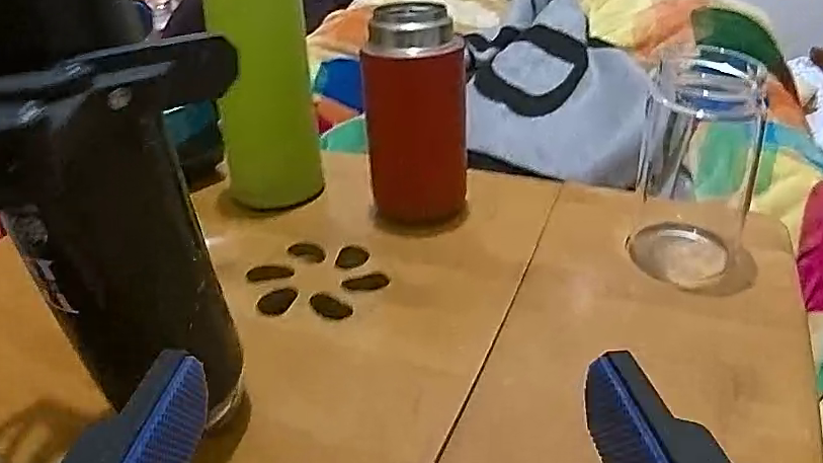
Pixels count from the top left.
From the lens, the green bottle @ 263,69 is about 37.1 centimeters away.
The red flask @ 415,120 and the tall black cup @ 143,269 sit about 20.5 centimeters from each other.
The estimated width of the red flask @ 415,120 is 5.8 centimeters.
The longest visible dimension of the red flask @ 415,120 is 13.5 centimeters.
Of the wooden table @ 506,393 and the red flask @ 415,120, the camera is farther from the red flask.
